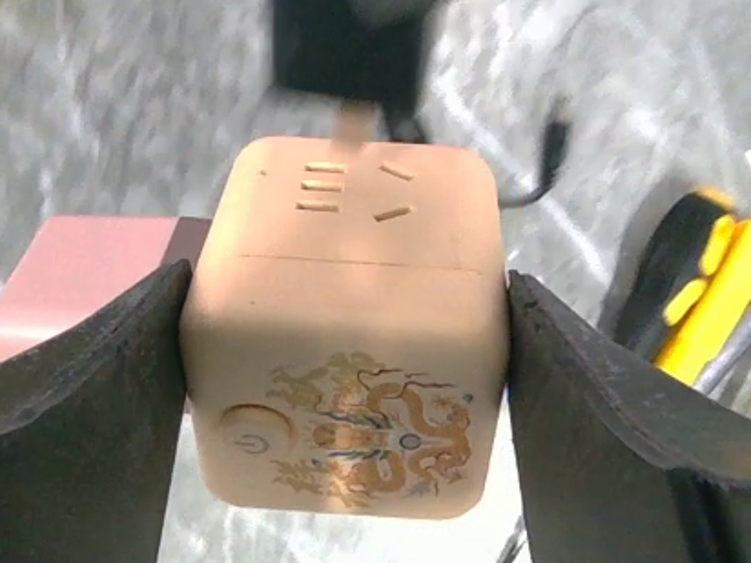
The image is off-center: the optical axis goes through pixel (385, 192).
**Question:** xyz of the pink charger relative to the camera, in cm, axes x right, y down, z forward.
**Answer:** (-6.3, 1.3, 17.1)

